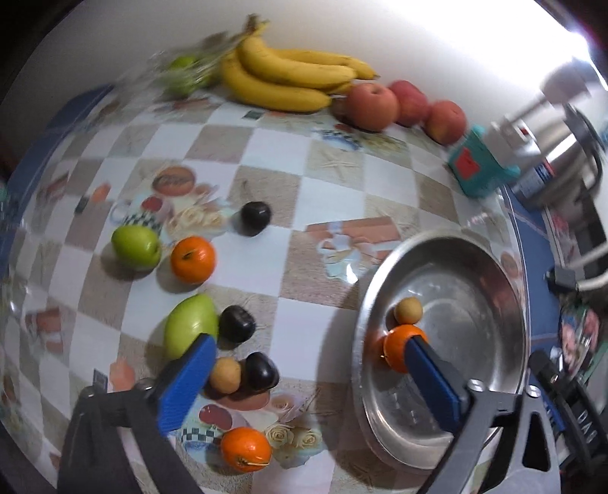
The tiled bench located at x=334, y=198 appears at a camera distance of 0.22 m.
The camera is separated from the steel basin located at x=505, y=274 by 0.20 m.
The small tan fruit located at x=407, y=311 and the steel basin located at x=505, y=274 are 0.15 m apart.
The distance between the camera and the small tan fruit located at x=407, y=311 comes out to 0.18 m.
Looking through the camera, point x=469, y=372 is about 0.19 m away.
